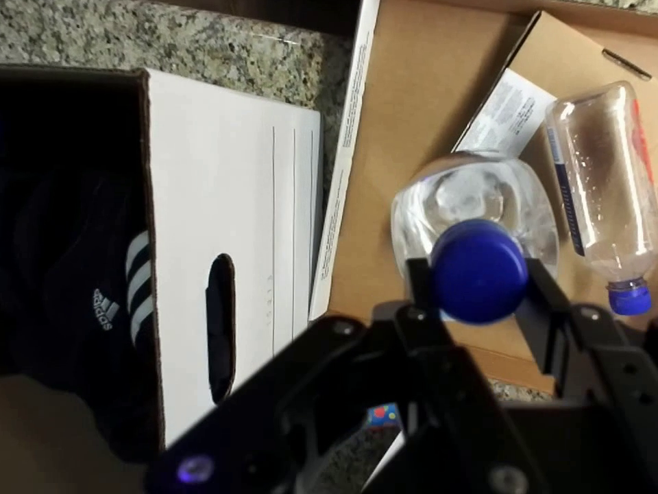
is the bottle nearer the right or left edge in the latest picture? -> right
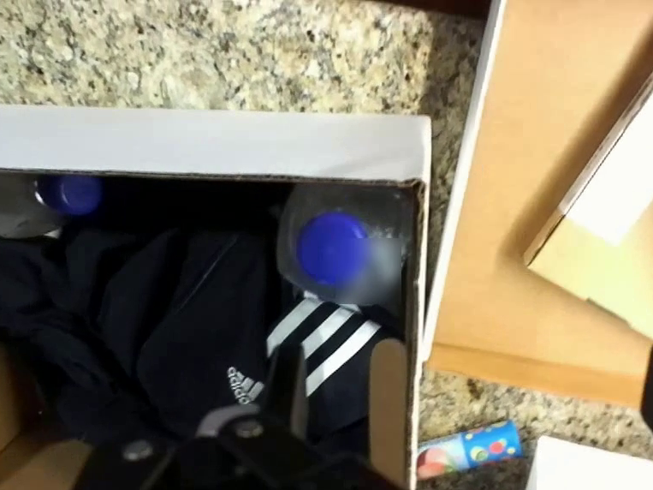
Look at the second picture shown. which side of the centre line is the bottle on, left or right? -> left
